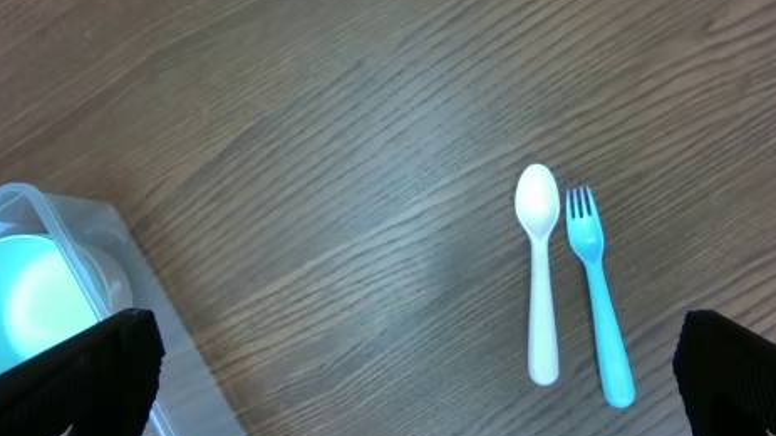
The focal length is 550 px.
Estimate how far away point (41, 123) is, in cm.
46.9
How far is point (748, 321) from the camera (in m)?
0.389
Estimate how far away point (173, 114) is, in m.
0.457
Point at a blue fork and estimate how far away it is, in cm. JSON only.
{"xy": [584, 218], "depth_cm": 40.3}
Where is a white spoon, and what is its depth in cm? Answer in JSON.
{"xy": [538, 193], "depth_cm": 40.4}
